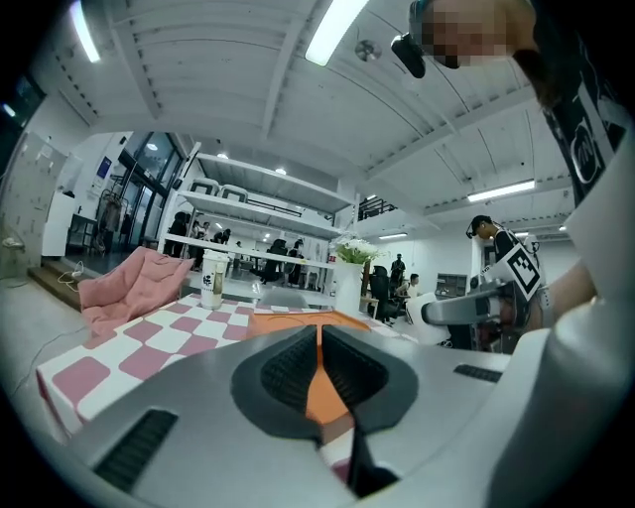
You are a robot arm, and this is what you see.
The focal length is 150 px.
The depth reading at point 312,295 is 6.2 feet.
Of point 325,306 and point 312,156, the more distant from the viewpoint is point 312,156.
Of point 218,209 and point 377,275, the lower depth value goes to point 218,209.
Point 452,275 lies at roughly 11.0 feet from the camera.
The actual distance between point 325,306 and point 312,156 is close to 7.6 feet.
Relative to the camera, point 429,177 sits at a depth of 7.4 feet.
